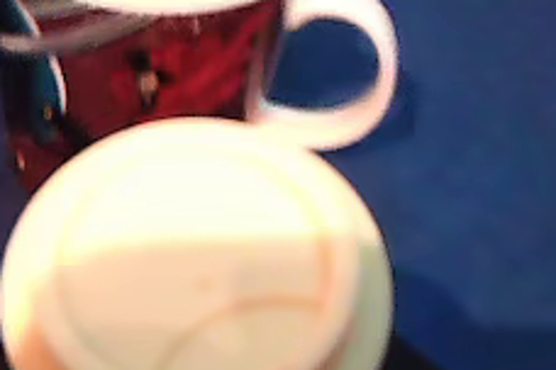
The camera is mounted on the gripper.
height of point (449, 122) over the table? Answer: 0.0 cm
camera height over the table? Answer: 19.6 cm
